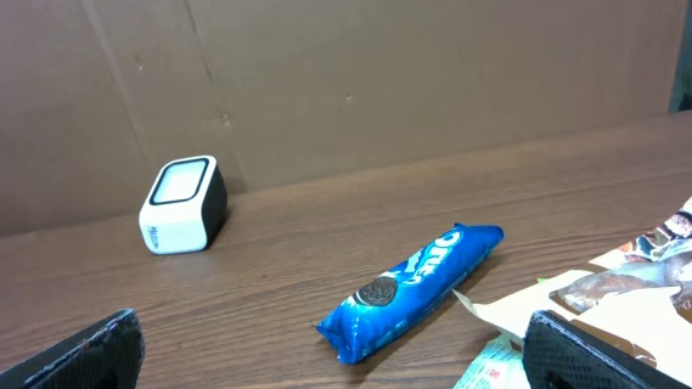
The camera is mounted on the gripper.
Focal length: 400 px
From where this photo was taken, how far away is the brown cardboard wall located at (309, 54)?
564 mm.
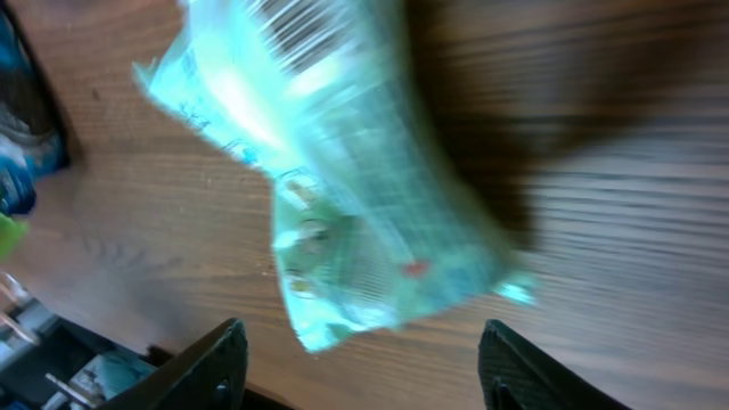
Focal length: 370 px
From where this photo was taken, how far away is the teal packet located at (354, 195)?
98 mm.
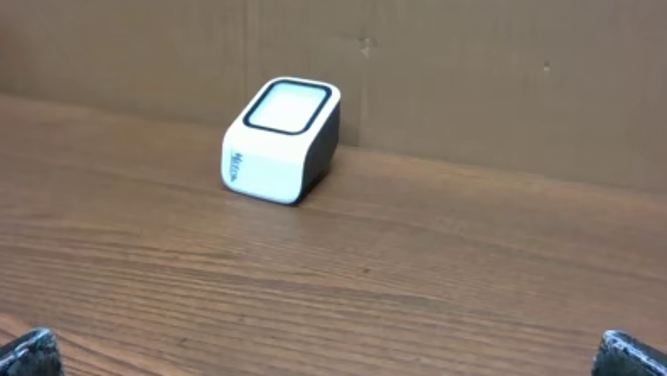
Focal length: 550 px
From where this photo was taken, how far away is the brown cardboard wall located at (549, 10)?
545 mm.
